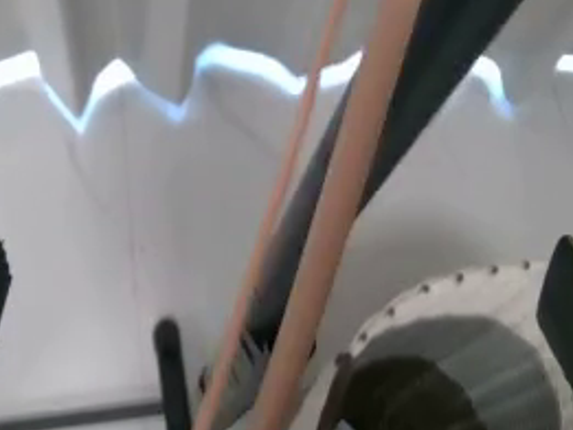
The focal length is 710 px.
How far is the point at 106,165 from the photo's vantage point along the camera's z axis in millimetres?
1172

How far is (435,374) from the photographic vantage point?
99.5cm

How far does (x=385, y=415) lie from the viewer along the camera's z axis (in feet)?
3.417

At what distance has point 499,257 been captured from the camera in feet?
4.124

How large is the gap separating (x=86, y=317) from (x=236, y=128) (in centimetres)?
41.9

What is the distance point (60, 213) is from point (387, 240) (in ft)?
1.787

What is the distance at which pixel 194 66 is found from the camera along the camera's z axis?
1.152 m

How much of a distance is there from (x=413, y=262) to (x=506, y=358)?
0.338 meters

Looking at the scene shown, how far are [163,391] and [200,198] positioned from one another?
1.092ft

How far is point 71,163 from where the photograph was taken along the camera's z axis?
1.160 metres

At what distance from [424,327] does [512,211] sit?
1.645ft

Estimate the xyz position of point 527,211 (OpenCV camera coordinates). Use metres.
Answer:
(0.424, -0.002, 1.306)

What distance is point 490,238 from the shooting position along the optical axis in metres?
1.269

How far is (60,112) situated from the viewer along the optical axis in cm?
119.2

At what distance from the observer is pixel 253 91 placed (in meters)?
1.287

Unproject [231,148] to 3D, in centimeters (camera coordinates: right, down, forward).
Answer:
(-9.7, -11.3, 123.5)

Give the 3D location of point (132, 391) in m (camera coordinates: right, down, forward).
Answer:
(-0.232, 0.266, 1.035)
